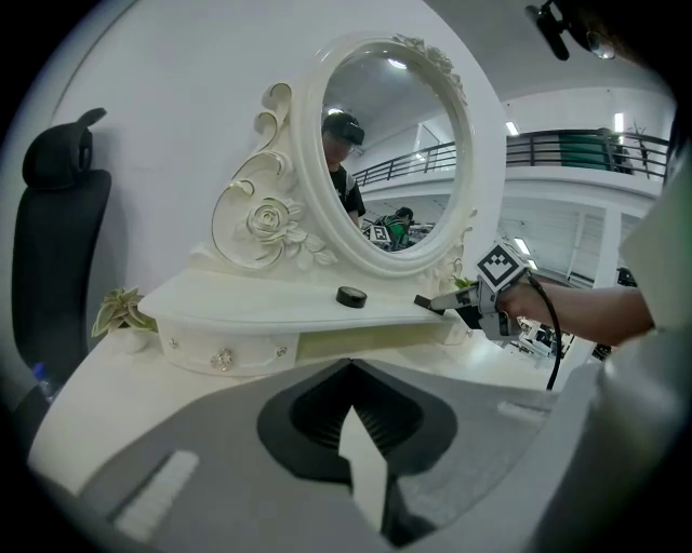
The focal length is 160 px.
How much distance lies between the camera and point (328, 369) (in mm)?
88

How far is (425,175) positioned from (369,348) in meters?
4.212

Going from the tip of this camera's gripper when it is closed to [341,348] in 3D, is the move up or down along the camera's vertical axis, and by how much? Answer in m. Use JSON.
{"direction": "down", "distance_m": 0.073}

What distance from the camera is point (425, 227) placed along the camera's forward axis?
11.244 feet

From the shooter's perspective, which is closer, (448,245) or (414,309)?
(414,309)

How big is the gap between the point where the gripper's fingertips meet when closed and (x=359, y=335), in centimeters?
24.4

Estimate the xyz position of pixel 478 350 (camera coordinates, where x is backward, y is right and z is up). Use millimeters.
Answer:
(-394, 397, -217)

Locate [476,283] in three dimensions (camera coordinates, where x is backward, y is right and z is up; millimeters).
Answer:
(-243, 226, -8)

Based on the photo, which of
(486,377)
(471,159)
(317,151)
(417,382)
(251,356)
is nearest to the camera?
(417,382)

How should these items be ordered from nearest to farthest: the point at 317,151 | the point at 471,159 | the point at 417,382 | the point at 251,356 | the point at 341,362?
the point at 417,382, the point at 341,362, the point at 251,356, the point at 317,151, the point at 471,159

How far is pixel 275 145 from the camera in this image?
194 millimetres

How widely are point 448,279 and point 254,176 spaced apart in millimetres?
531

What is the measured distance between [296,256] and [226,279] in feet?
0.383

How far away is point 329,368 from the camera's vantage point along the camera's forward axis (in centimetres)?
8.9

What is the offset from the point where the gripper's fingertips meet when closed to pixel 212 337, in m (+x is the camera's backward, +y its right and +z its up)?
(-0.025, -0.147, -0.007)

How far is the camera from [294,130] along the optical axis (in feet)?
0.622

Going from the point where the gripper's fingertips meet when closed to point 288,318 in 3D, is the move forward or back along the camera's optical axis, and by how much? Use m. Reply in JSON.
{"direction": "forward", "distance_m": 0.059}

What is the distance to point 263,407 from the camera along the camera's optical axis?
5.0 centimetres

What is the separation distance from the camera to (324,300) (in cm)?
24.8

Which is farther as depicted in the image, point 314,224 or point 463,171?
point 463,171

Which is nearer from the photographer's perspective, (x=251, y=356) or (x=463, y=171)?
(x=251, y=356)

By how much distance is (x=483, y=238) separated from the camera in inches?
21.43

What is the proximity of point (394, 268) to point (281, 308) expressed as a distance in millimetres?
252

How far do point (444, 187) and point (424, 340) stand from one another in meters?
3.683

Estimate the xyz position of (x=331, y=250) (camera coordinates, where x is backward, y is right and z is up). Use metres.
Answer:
(-0.293, -0.029, 0.053)

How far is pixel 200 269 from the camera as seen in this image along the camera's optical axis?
0.205 meters

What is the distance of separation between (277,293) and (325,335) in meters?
0.137
